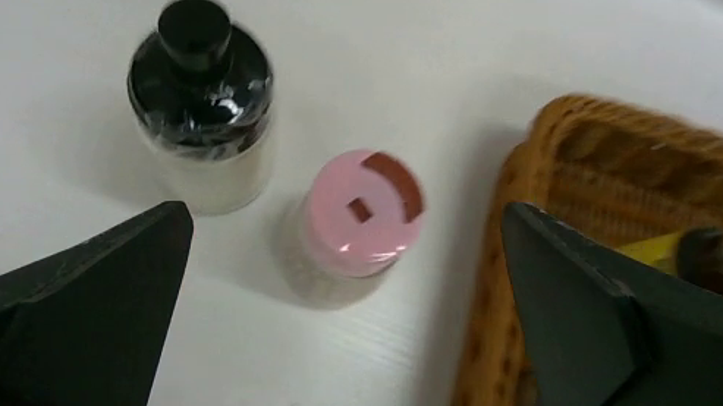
Robot self-check: advance 4 cm in gripper direction; still short of the black-capped bottle?
Yes.
Need depth of the pink-capped jar from the camera.
Approx. 22.1 cm.
In this image, how far are the gripper's fingertips from the brown wicker tray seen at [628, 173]?
Approx. 26.7 cm.
